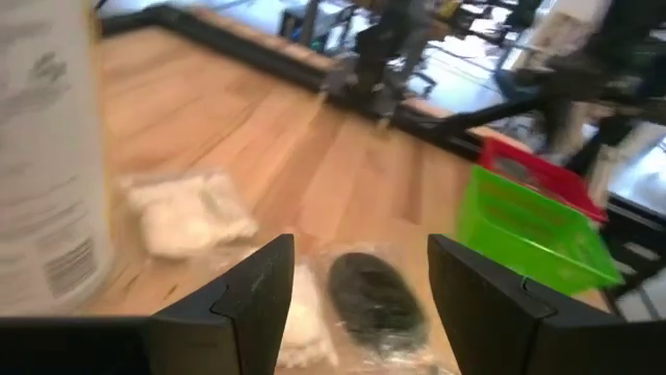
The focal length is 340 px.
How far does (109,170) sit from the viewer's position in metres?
0.30

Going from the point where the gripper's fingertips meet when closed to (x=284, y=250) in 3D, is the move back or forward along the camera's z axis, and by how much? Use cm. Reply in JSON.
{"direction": "back", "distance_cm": 2.0}

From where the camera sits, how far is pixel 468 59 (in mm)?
3463

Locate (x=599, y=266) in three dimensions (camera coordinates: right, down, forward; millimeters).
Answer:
(273, 78, 345)

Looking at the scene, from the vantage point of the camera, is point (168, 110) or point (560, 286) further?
point (168, 110)

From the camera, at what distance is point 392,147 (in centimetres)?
50.4

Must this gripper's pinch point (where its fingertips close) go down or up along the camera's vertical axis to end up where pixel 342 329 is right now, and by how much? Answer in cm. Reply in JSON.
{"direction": "down", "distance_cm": 8.6}

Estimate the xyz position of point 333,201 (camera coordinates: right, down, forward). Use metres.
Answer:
(-0.002, 0.012, 0.368)

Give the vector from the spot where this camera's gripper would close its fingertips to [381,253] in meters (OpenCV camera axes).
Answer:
(0.035, 0.043, 0.222)

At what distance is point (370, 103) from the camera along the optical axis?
53.9cm

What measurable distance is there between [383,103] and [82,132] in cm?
44.5

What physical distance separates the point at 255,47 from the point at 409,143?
313 millimetres

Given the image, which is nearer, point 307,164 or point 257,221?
point 257,221

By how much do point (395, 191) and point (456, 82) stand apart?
3.44 metres

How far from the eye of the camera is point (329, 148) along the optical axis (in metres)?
0.45

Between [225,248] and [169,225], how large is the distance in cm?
4.7

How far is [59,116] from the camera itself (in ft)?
0.45

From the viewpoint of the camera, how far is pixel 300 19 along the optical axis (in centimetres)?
224.4

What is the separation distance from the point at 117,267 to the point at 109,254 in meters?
0.02

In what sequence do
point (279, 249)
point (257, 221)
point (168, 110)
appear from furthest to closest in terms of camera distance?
point (168, 110) > point (257, 221) > point (279, 249)

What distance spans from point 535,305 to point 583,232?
412mm

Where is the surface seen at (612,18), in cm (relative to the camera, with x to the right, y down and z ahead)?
(28.4, -17.7, 34.2)

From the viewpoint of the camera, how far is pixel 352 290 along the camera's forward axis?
0.28 meters

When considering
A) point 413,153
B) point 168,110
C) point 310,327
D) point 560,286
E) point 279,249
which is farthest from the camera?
point 413,153

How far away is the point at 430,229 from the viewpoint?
383mm

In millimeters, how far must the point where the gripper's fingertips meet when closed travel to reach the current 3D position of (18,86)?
136
